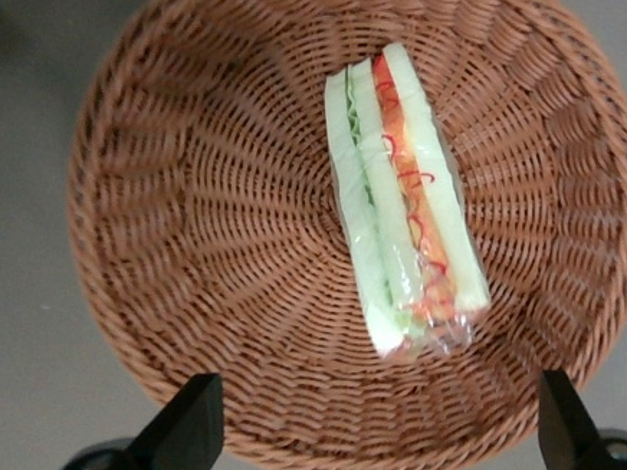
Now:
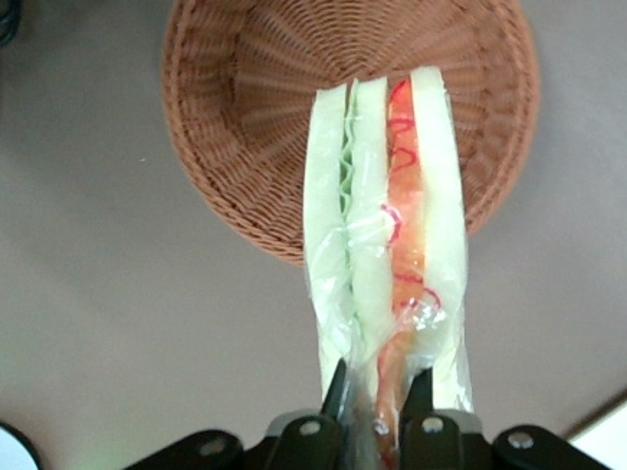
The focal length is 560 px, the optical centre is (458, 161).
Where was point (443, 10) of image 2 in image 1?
[498, 93]
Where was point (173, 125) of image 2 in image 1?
[88, 276]
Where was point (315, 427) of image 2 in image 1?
on the gripper
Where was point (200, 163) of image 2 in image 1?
[132, 329]
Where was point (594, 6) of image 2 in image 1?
out of view
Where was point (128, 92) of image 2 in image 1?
[22, 210]
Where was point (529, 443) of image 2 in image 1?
on the gripper
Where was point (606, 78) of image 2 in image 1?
out of view
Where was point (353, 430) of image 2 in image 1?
on the gripper
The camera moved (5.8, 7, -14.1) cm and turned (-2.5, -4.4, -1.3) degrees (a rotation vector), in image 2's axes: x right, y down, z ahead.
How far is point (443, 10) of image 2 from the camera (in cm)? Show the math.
In image 1: (498, 93)
Lens distortion: small
With the camera's turn undone = (498, 93) rotated by (2.5, 4.4, 1.3) degrees = (544, 69)
Parallax in x = 544 - 443 = 101 px
Pixels from centre = 544 - 458 = 86 px
Depth = (focal length * move right - pixels from centre * move ahead) / parallax = (560 * 5.8 - 86 * (-14.1)) / 101 = (3248 - (-1212.6)) / 101 = 4460.6 / 101 = 44.2 cm
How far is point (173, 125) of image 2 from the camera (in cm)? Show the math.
In image 1: (88, 276)
Lens distortion: small
With the camera's turn undone = (88, 276) rotated by (2.5, 4.4, 1.3) degrees = (147, 239)
Parallax in y = 239 - 125 = 114 px
Pixels from centre = 239 - 161 = 78 px
Depth = (focal length * move down - pixels from centre * move ahead) / parallax = (560 * 7 - 78 * (-14.1)) / 114 = (3920 - (-1099.8)) / 114 = 5019.8 / 114 = 44.0 cm
